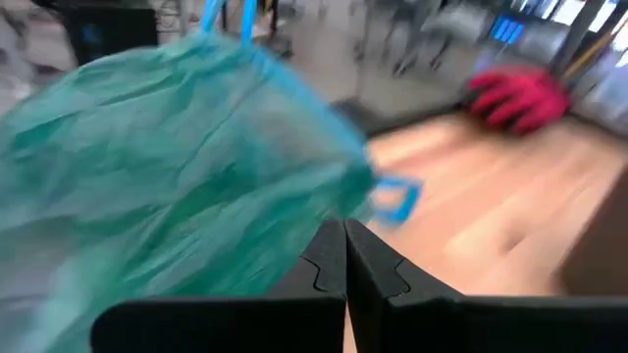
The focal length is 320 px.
estimated depth of the teal bag at <168, 168>: 17.5 cm
camera range to the spot at pixel <265, 36>: 323.1 cm
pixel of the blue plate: Not in view
